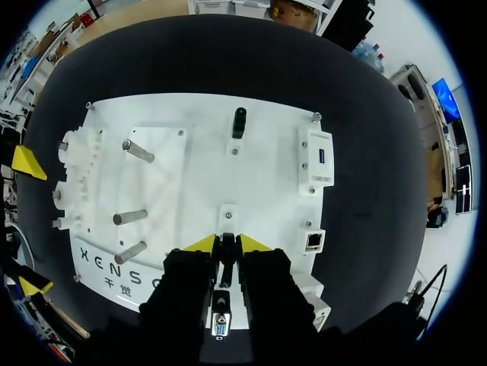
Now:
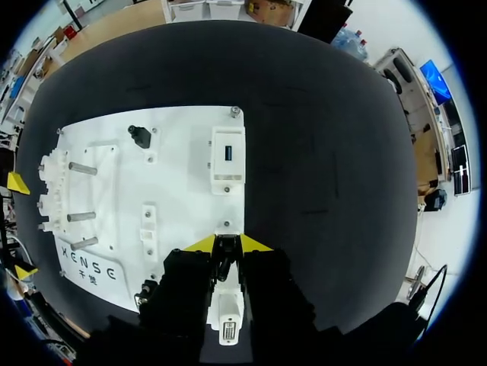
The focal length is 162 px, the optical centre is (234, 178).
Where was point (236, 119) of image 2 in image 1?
[314, 123]
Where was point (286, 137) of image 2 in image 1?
[347, 147]
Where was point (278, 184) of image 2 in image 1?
[342, 187]
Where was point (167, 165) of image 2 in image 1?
[254, 160]
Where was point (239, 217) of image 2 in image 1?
[317, 218]
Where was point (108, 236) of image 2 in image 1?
[165, 241]
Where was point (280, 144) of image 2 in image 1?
[344, 152]
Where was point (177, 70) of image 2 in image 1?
[248, 63]
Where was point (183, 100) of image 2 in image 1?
[262, 95]
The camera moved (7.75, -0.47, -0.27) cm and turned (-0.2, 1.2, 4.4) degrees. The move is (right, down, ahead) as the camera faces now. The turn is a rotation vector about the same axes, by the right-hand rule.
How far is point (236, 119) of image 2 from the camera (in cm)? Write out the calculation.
In image 1: (314, 123)
Lens distortion: too large to triangulate
Estimated depth ≈ 15.7 cm
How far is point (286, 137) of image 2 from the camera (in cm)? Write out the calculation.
In image 1: (347, 147)
Lens distortion: too large to triangulate
Estimated depth ≈ 16.9 cm
